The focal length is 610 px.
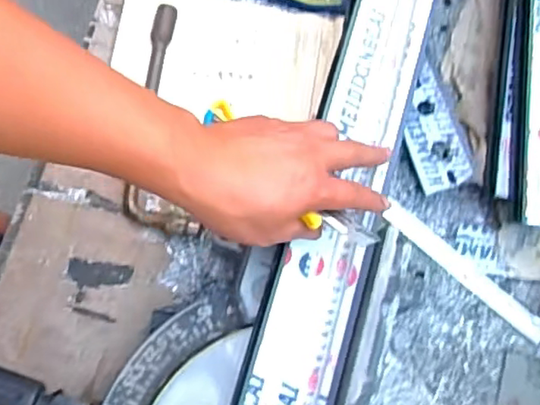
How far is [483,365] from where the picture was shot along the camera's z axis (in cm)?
62.4

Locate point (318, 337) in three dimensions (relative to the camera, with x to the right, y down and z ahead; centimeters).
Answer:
(4.0, 11.4, 51.5)

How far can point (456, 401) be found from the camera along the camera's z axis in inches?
23.91

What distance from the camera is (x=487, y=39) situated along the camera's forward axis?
73.8cm

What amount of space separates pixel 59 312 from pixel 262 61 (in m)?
0.35

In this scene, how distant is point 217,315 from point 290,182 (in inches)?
7.40

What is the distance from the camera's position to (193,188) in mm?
405

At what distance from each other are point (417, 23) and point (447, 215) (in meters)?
0.21

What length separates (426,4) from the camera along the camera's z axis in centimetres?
59.7

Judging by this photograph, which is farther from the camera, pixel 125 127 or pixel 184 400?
pixel 184 400

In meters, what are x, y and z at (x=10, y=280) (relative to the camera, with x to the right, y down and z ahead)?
(-0.262, 0.080, 0.601)

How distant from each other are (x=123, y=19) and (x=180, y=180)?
0.34 m

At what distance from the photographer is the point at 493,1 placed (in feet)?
2.47

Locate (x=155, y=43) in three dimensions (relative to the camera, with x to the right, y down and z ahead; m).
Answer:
(-0.126, -0.174, 0.656)

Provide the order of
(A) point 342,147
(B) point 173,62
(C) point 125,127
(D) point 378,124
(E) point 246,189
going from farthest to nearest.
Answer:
(B) point 173,62 > (D) point 378,124 > (A) point 342,147 > (E) point 246,189 > (C) point 125,127

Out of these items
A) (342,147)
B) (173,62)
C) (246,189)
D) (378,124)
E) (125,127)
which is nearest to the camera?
(125,127)

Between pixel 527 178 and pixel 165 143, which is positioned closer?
pixel 165 143

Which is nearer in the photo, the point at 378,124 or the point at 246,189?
the point at 246,189

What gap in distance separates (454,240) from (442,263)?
0.03m

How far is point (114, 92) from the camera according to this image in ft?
1.22

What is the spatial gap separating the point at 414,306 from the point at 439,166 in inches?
5.95

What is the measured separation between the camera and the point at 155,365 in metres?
0.55

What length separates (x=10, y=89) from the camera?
32.7cm
